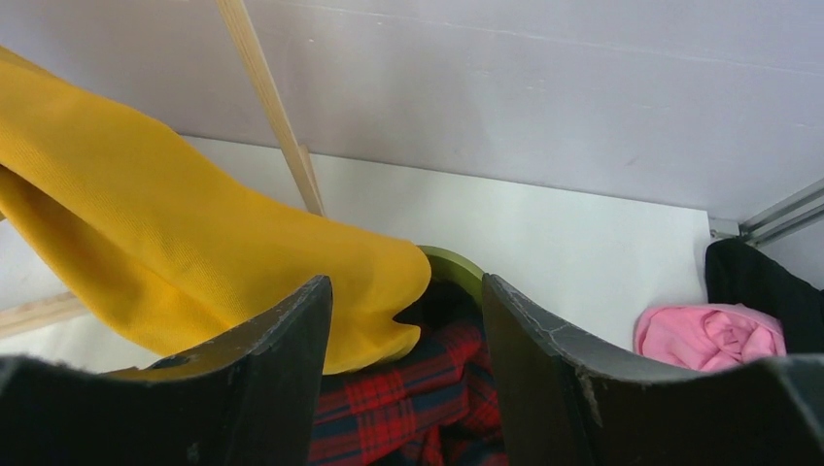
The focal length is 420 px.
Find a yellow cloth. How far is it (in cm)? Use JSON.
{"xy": [179, 251], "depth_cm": 17.0}
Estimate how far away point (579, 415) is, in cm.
6.4
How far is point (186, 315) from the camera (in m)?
0.189
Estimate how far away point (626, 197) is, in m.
0.569
